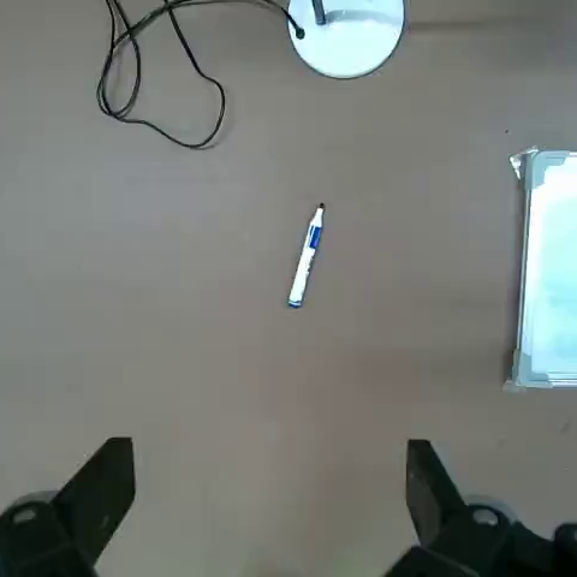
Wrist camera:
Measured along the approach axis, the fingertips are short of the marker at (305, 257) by 17.6 in.
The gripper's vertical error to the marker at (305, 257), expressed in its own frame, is 1.6 in up.
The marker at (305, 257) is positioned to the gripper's right.
